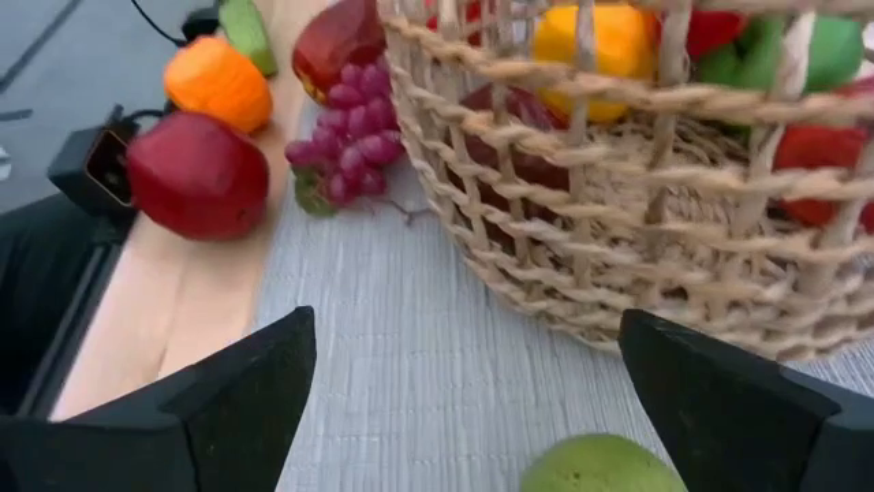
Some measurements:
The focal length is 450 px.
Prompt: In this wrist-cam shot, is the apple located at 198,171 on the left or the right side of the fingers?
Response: Left.

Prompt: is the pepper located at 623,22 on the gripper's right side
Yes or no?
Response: Yes.

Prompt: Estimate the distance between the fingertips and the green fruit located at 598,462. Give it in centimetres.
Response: Approx. 7.6 cm.

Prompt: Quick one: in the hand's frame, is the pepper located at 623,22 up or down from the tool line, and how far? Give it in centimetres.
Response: 9.1 cm up.

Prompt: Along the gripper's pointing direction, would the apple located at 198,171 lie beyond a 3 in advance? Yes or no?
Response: Yes.

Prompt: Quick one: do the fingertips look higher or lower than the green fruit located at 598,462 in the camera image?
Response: Higher.

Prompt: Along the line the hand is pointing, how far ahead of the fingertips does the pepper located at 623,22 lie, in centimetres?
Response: Approx. 20.4 cm.

